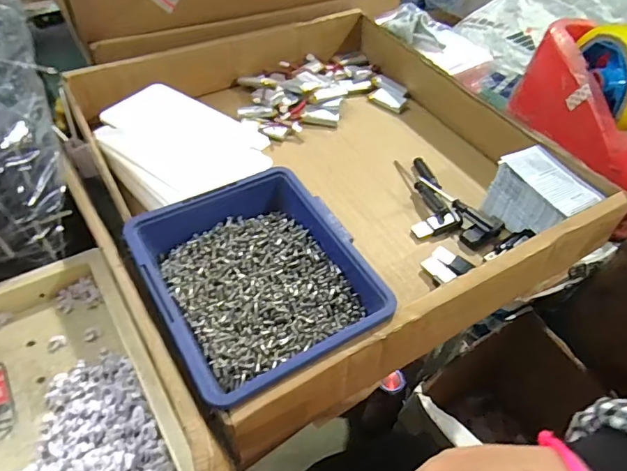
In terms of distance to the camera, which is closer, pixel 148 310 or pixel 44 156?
pixel 148 310

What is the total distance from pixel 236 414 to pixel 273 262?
0.373ft

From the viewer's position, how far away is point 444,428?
64.3 cm

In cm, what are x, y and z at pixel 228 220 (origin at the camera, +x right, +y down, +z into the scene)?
(-6.0, -1.1, 32.6)

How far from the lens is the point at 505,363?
3.248 feet

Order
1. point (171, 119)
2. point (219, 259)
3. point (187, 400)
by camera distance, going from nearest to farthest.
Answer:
point (187, 400), point (219, 259), point (171, 119)

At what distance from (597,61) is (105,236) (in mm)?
437

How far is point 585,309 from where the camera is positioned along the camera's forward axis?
0.79 meters

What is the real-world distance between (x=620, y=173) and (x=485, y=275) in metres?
0.17

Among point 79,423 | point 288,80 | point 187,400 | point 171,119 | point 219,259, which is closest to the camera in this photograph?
point 187,400

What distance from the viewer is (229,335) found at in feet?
0.91

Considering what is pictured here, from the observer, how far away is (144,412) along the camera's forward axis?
0.858 ft

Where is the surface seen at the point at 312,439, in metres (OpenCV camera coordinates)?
(-0.002, 0.452, 1.006)

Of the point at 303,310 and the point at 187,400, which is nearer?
the point at 187,400

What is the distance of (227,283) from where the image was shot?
30.3 cm

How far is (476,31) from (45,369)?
122.2cm

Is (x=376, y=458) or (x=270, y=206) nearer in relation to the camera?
(x=270, y=206)

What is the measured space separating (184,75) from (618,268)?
0.68 m

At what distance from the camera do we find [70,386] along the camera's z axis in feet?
0.90

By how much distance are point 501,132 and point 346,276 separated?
241 millimetres

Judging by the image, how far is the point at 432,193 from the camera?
408 millimetres

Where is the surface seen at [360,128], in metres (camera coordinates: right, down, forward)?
(0.049, -0.110, 0.476)

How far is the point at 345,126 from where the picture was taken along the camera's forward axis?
1.575ft
